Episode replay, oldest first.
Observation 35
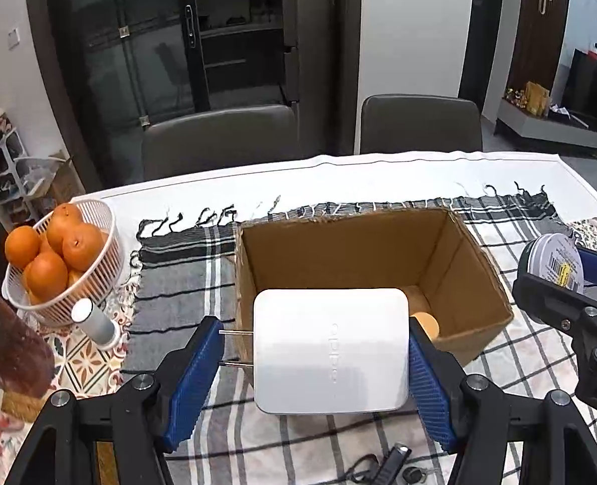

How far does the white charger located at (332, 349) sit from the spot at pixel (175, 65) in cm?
154.8
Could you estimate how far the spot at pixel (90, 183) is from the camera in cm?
149.3
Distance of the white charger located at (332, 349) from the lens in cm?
9.7
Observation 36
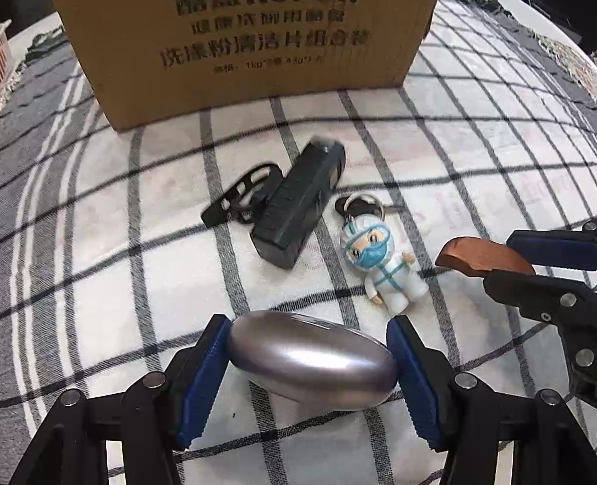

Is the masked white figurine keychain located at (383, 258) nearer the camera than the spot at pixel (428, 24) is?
yes
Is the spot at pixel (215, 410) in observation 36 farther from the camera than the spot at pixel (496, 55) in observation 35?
no
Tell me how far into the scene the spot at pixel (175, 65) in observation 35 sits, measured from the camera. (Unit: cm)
121.7
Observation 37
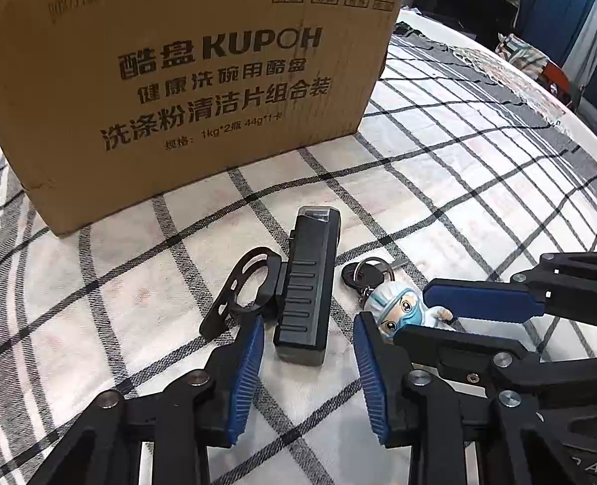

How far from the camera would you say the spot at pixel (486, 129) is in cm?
29.0
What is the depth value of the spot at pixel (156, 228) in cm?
15.9
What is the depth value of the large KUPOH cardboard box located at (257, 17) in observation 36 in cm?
13.9
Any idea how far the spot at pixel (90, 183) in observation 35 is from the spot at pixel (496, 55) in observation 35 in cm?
340.1
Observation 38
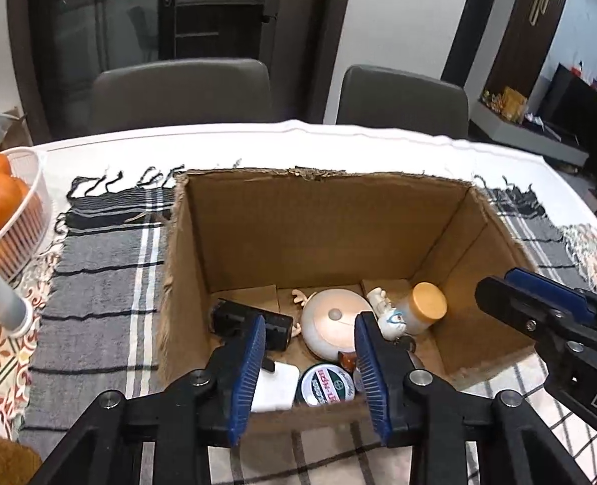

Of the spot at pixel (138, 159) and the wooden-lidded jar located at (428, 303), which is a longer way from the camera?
spot at pixel (138, 159)
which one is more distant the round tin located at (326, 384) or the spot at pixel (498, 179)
spot at pixel (498, 179)
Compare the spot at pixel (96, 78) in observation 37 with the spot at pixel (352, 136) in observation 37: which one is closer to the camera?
spot at pixel (96, 78) in observation 37
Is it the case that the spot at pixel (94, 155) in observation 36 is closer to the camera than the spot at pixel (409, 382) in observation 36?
no
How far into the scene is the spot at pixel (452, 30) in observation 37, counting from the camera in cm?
66.1
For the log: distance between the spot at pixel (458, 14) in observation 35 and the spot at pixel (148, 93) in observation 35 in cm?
159.2
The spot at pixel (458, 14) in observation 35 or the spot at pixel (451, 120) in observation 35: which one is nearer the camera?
spot at pixel (451, 120) in observation 35
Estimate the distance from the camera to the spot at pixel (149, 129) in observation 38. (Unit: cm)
50.1
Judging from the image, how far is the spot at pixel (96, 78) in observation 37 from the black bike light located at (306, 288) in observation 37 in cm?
12.6
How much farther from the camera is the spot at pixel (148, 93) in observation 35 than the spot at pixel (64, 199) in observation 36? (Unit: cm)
112.3
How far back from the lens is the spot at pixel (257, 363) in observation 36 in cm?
8.9
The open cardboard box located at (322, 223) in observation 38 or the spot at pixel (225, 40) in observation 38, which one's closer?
open cardboard box located at (322, 223) in observation 38
